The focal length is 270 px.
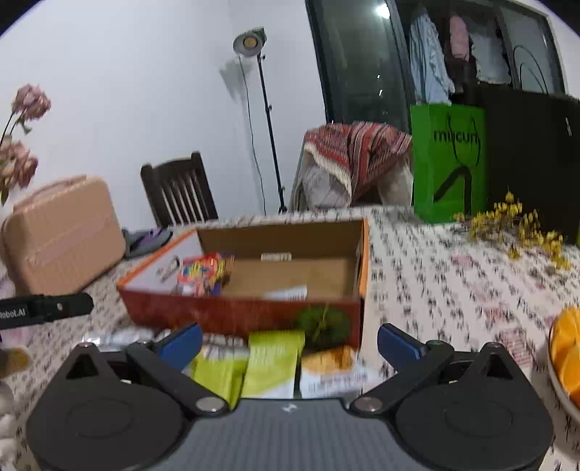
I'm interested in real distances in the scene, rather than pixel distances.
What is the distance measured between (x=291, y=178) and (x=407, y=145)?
3.044 feet

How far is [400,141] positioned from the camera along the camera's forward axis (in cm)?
103.9

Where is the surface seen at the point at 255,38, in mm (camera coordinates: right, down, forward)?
(-217, -1377, 1228)

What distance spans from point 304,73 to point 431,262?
1.77 m

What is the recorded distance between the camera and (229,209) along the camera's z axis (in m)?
1.58

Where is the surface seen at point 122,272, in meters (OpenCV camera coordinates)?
(-0.397, 0.025, 0.549)

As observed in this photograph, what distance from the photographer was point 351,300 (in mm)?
231

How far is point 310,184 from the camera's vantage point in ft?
3.83

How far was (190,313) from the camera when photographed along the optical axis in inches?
11.51

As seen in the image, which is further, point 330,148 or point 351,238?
point 330,148

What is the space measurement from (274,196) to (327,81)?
0.96m

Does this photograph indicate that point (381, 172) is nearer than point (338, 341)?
No

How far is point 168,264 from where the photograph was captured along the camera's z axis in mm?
429

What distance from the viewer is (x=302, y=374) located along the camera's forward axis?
21.1cm

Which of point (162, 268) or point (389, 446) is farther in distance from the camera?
point (162, 268)

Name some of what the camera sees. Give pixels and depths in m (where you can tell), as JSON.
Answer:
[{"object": "small white packet", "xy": [288, 292]}, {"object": "orange bowl", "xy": [566, 354]}, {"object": "orange-and-white pack", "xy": [328, 366], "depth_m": 0.226}, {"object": "open orange cardboard box", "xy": [239, 311], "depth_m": 0.268}, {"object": "red snack bag", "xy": [203, 272], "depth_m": 0.420}]

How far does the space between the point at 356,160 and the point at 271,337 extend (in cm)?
99.7

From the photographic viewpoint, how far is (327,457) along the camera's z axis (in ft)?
0.13
